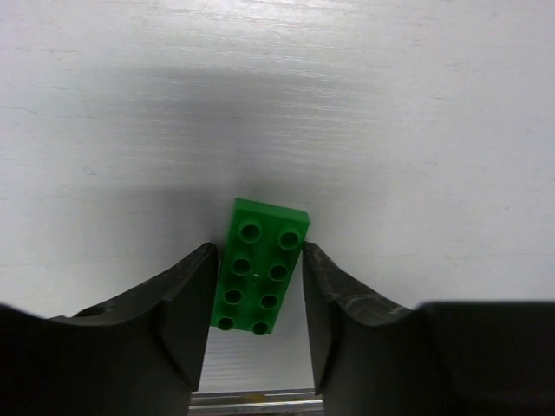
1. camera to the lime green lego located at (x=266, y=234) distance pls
approximately 0.139 m
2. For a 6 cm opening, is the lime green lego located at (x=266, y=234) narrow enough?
yes
